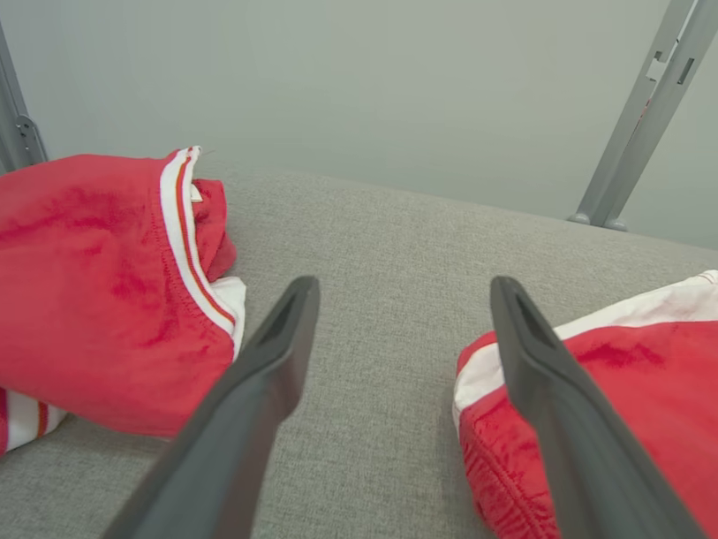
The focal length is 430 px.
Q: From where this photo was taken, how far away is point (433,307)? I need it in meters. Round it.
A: 0.28 m
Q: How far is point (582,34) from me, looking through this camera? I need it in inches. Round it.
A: 22 in
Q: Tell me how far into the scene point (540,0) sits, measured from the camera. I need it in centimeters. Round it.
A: 54 cm
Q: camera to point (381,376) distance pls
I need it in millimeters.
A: 235 mm
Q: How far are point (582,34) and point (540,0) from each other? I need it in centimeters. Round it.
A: 8 cm
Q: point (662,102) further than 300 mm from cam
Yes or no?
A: yes
